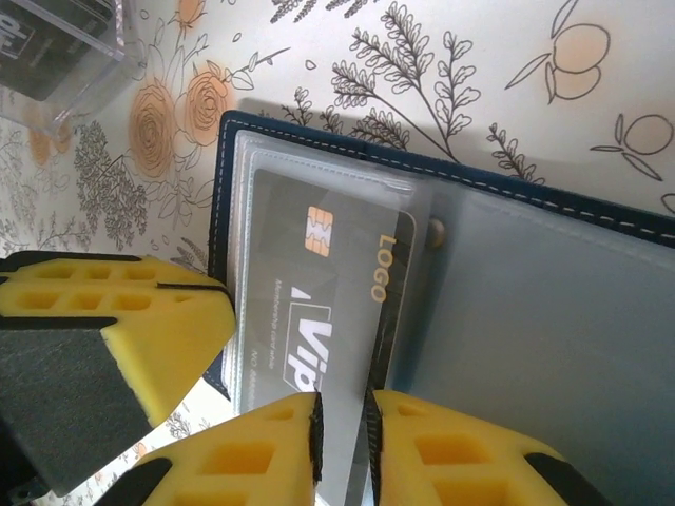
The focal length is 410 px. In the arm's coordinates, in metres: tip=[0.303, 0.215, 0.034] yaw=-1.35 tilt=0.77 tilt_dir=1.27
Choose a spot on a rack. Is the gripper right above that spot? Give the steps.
Rack: at (63, 43)
Going straight down, the gripper lands at: (363, 399)
Error right in the image: about -0.159 m
Error up in the image: about 0.124 m
Image right, in the arm's axes = (cos(yaw), sin(yaw)) = (cos(-1.35), sin(-1.35)) = (0.219, -0.976)
Image up, in the arm's axes = (-sin(yaw), cos(yaw)) = (0.976, 0.219)
Move = error right * image right + error up * image up = -0.159 * (0.219, -0.976) + 0.124 * (0.976, 0.219) = (0.086, 0.182) m
Target = tip + move = (0.303, 0.215) + (0.086, 0.182) = (0.389, 0.397) m
Distance to move = sqrt(0.086^2 + 0.182^2) = 0.201 m
Lined up (within 0.02 m)? 0.201 >= 0.02, so no
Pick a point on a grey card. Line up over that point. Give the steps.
Grey card: at (317, 306)
Going straight down, the gripper lands at: (363, 399)
Error right in the image: about -0.014 m
Error up in the image: about 0.022 m
Image right, in the arm's axes = (cos(yaw), sin(yaw)) = (cos(-1.35), sin(-1.35)) = (0.219, -0.976)
Image up, in the arm's axes = (-sin(yaw), cos(yaw)) = (0.976, 0.219)
Move = error right * image right + error up * image up = -0.014 * (0.219, -0.976) + 0.022 * (0.976, 0.219) = (0.018, 0.018) m
Target = tip + move = (0.303, 0.215) + (0.018, 0.018) = (0.321, 0.233) m
Distance to move = sqrt(0.018^2 + 0.018^2) = 0.025 m
Lined up before moving (within 0.02 m)? 0.025 >= 0.02, so no
